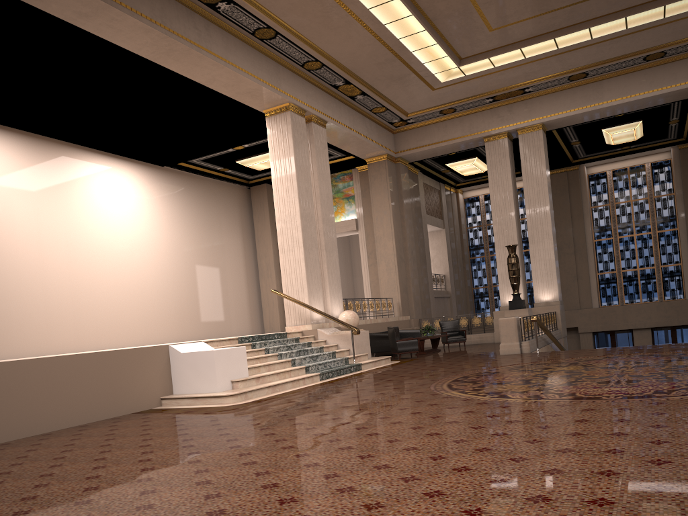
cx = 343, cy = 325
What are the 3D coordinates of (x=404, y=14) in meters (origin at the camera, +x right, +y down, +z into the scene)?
(1.25, -6.48, 12.32)

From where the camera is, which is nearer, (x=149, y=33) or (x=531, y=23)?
(x=149, y=33)

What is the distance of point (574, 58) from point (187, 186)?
466 inches

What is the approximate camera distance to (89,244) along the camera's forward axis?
1545cm

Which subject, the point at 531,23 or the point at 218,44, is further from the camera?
the point at 531,23

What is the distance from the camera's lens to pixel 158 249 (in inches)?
693

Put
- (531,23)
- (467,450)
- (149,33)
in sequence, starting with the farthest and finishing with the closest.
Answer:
(531,23) → (149,33) → (467,450)

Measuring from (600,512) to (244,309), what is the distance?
61.9ft

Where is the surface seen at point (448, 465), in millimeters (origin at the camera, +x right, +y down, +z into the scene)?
(700, 934, 3969)

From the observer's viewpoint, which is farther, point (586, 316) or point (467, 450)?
point (586, 316)

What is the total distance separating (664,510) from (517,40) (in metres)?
14.2

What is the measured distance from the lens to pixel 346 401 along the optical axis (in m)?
7.79

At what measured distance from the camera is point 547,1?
1259cm

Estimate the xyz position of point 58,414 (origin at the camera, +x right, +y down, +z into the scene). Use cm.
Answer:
(-376, 117, 778)

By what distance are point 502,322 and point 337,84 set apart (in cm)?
754

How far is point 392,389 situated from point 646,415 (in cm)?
412

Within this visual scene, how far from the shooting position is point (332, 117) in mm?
15705

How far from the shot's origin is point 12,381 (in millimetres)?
7275

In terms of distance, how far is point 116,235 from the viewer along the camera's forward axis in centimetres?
1627

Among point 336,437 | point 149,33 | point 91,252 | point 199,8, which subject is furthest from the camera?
point 91,252

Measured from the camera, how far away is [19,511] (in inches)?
152

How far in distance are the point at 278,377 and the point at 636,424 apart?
22.2 feet

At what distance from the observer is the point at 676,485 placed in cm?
309
